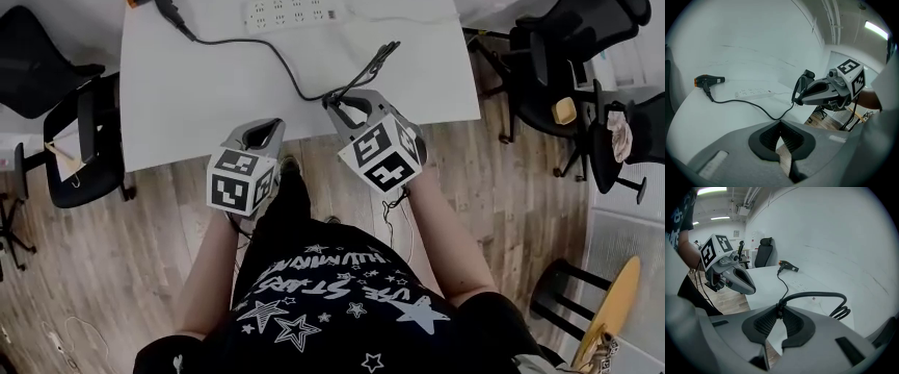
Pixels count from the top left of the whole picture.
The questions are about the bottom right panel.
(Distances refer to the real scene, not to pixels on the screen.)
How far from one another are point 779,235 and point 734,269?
93.0cm

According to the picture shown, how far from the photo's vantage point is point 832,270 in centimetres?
38.9

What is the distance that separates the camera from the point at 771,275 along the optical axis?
45.0 centimetres

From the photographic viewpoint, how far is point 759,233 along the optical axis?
1056mm

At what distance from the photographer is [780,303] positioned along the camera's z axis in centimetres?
9.9

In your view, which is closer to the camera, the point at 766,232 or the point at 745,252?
the point at 766,232

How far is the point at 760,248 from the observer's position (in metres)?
1.057

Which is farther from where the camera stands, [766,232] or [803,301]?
[766,232]

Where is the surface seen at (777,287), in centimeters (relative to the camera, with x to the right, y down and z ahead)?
(-2.3, 5.4, 33.5)

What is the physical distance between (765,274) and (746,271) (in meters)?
0.276

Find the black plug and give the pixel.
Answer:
(778, 306)

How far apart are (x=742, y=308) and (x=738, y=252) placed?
1.971 m

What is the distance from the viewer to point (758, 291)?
0.920ft

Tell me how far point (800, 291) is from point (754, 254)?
4.485ft

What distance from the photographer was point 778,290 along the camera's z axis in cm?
31.9

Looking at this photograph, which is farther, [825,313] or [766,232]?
[766,232]

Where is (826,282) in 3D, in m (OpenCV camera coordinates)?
(0.441, 0.036, 0.445)

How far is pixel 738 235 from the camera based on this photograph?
3243mm
